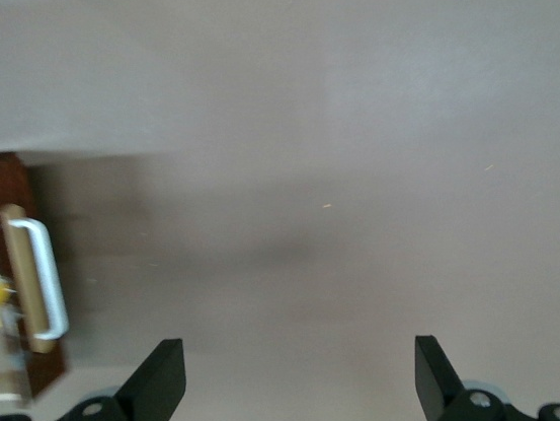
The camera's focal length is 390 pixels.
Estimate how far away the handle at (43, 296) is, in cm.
54.4
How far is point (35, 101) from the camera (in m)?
0.631
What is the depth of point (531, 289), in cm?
60.3
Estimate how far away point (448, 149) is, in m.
0.576
